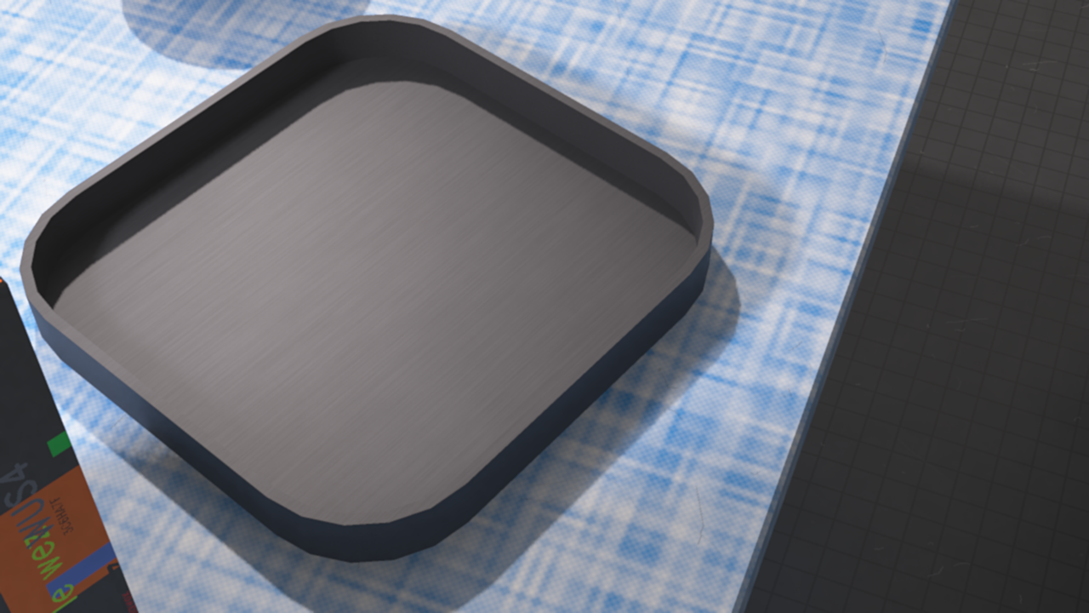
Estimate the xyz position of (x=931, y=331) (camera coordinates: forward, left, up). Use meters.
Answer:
(1.379, -0.350, -0.023)

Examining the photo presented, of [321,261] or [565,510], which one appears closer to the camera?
[565,510]

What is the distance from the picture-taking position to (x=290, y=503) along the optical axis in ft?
1.678

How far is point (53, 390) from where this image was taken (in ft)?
1.879

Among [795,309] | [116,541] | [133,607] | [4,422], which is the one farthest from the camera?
[795,309]

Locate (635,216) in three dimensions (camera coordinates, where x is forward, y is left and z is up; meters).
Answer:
(0.628, -0.038, 0.037)

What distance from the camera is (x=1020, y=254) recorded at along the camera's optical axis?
1.442 meters

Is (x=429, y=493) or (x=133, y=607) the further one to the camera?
(x=429, y=493)

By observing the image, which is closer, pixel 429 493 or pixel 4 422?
pixel 4 422

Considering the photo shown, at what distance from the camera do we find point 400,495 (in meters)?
0.539

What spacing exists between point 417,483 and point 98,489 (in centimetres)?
11.4

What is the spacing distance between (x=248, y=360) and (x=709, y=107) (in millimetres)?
236

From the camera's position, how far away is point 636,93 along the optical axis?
68.3 centimetres

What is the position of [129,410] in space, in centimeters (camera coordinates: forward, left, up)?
(56.1, 15.2, -3.8)

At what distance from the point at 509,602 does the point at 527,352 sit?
0.106m

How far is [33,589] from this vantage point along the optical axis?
40.5 centimetres

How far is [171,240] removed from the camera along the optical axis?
0.619 m

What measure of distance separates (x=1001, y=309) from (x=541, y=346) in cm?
91.6

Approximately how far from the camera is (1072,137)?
154.7 centimetres

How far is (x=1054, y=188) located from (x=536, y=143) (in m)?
0.983

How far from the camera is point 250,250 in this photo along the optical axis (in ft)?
2.019

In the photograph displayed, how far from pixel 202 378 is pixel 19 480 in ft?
0.646

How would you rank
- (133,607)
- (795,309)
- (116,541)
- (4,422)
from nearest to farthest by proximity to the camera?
(4,422)
(133,607)
(116,541)
(795,309)
